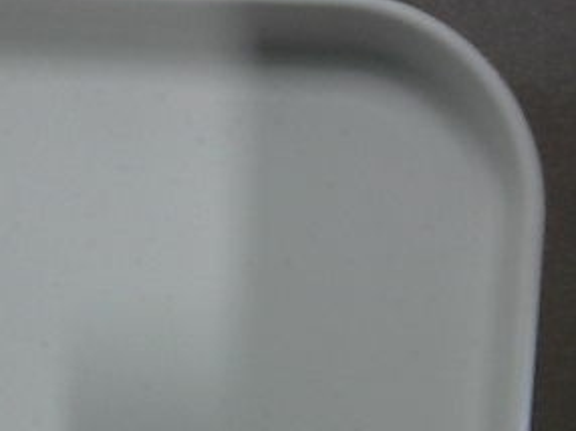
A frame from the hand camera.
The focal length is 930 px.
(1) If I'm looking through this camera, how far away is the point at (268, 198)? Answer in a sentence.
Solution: It's 158mm away.
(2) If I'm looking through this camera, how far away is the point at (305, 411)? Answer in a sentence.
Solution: It's 156mm away.
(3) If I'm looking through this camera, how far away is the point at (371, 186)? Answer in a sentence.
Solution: It's 155mm away.
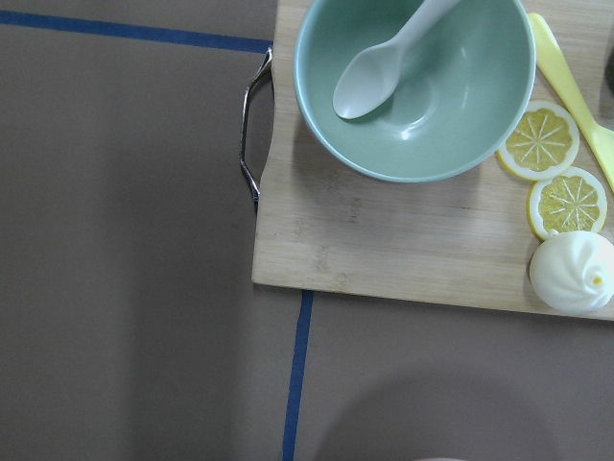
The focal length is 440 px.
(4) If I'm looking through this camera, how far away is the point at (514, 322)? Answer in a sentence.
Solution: It's 341mm away.
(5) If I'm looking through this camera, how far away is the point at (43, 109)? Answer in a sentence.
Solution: It's 338mm away.
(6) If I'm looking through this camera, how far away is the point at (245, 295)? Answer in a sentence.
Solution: It's 342mm away.
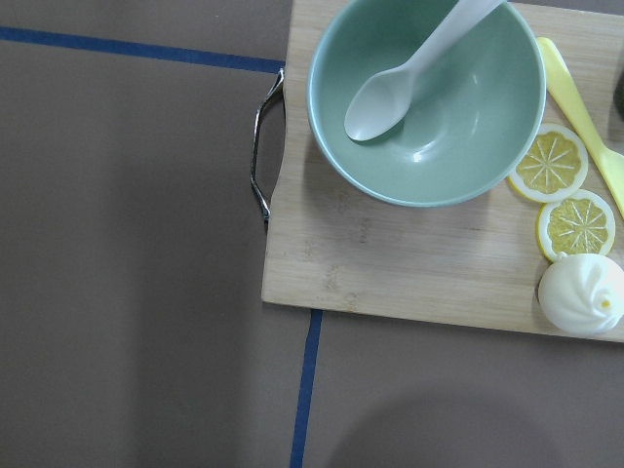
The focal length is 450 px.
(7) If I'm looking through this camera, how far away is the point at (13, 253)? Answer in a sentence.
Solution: It's 349mm away.
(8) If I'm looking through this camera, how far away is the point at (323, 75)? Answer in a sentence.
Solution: It's 278mm away.
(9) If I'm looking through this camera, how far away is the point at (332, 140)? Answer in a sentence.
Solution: It's 290mm away.
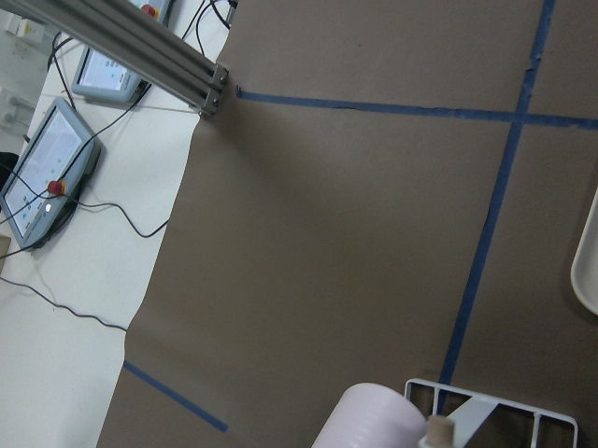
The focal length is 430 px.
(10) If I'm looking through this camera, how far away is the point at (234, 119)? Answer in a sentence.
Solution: It's 577mm away.
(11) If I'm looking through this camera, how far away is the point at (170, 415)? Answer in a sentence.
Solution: It's 537mm away.
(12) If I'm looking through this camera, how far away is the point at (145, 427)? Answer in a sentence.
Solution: It's 555mm away.
